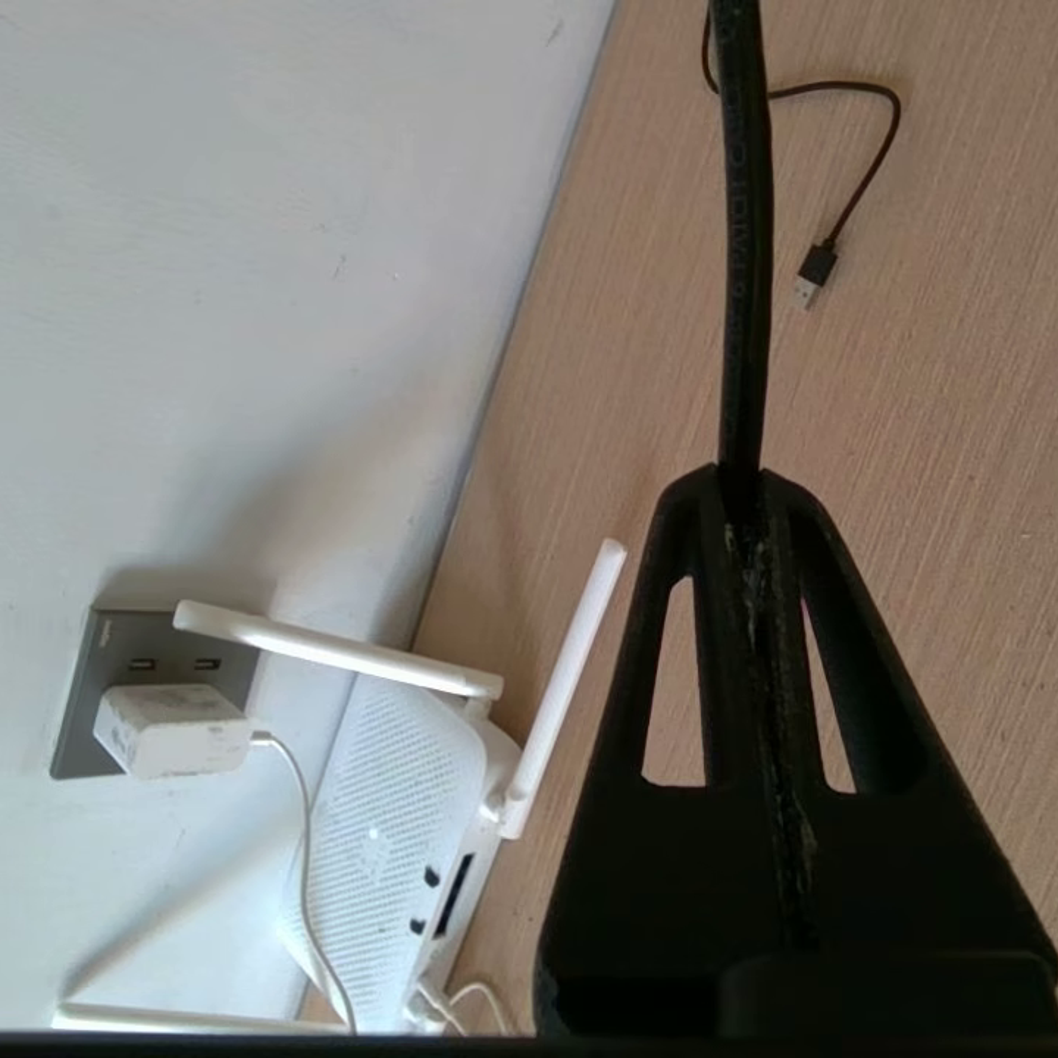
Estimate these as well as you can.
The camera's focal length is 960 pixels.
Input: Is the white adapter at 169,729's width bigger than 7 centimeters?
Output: No.
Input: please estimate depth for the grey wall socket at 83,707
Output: 439 millimeters.
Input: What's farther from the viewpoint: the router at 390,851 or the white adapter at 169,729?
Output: The router.
